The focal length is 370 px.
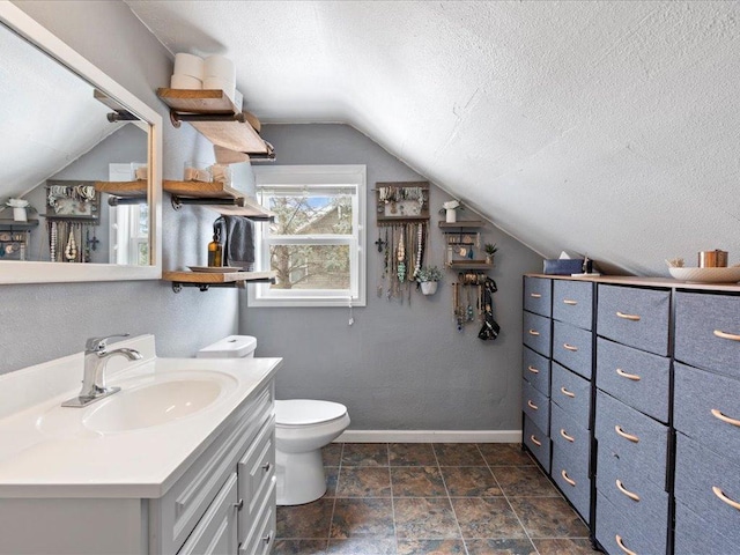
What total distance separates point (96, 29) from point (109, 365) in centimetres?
114

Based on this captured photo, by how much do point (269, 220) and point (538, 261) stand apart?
1846 millimetres

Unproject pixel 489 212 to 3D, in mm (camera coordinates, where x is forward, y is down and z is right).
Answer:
(2412, -420, 770)

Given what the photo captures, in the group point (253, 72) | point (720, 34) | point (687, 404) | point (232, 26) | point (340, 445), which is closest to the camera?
point (720, 34)

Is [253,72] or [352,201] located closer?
[253,72]

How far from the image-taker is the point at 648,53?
32.3 inches

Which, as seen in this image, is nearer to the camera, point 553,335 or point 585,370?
point 585,370

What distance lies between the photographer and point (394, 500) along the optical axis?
78.4 inches

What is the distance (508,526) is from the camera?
70.7 inches

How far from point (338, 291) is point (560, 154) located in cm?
172

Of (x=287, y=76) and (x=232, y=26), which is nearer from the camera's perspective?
(x=232, y=26)

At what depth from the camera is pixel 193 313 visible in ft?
6.39

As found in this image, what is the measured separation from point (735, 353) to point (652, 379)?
0.34 m

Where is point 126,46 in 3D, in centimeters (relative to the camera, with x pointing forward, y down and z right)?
(141, -87, -92)

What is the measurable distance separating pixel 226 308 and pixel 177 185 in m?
0.95

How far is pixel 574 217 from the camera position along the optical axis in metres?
1.73

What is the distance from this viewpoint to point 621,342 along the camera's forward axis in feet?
4.95

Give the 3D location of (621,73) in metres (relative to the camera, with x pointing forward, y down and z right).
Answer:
(0.91, -0.49, 0.61)

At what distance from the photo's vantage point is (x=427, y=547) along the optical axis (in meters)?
1.66

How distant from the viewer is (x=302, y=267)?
272 centimetres

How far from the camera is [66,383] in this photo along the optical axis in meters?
1.12

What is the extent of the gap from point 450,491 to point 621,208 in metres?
1.66

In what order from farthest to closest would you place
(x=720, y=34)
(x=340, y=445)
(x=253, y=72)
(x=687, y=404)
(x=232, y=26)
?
(x=340, y=445), (x=253, y=72), (x=232, y=26), (x=687, y=404), (x=720, y=34)
